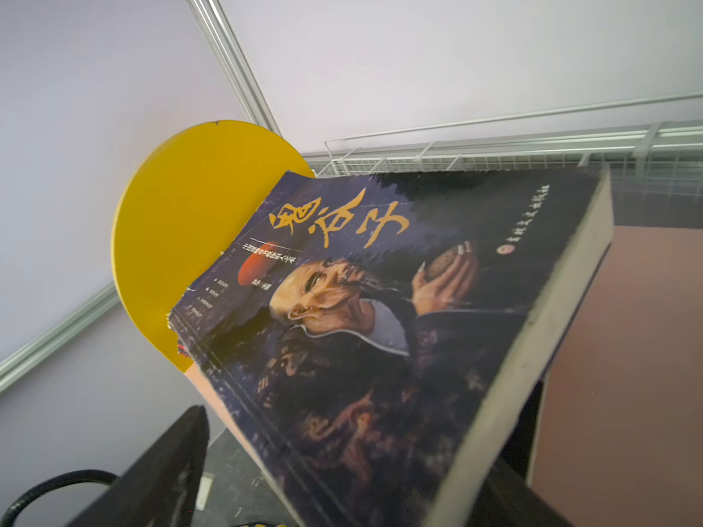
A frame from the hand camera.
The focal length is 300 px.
fingers -> the dark book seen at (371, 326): lateral, vertical, depth?
A: right by 2.0 cm, then down by 2.1 cm, then forward by 1.8 cm
B: right by 2.0 cm, then up by 2.1 cm, then forward by 1.8 cm

B

